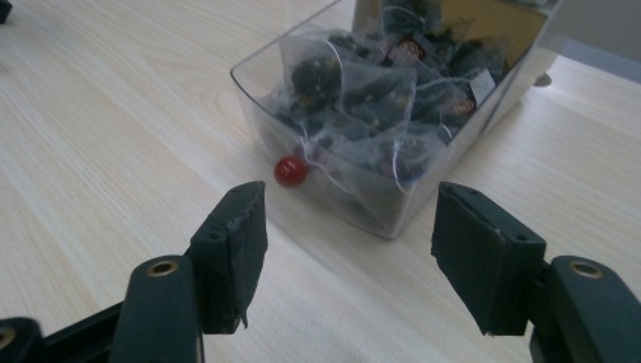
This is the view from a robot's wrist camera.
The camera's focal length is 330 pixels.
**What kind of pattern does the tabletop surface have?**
The tabletop has a pale wood-grain pattern.

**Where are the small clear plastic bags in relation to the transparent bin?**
The small clear plastic bags are inside the transparent bin.

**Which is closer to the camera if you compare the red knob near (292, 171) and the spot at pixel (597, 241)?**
The red knob near (292, 171)

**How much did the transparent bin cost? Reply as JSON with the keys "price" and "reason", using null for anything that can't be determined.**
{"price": null, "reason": "The photo does not show what the transparent bin cost."}

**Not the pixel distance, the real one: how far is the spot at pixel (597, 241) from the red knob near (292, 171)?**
194 mm

